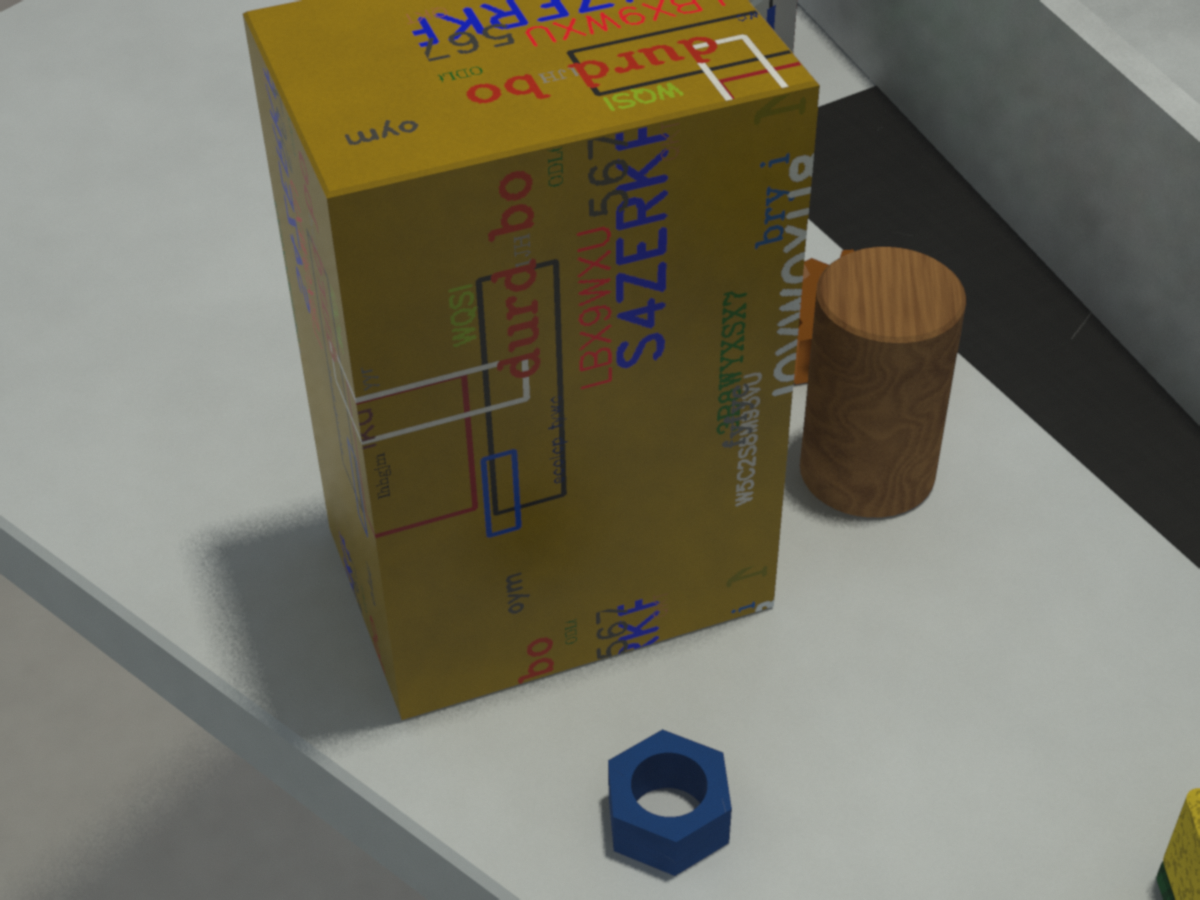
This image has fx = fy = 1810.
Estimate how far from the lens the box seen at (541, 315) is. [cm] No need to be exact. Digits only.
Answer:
35
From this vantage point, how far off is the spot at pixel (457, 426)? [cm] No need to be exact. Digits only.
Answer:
37
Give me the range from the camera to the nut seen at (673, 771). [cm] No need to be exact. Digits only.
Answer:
40
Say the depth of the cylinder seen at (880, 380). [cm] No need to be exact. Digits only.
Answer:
43
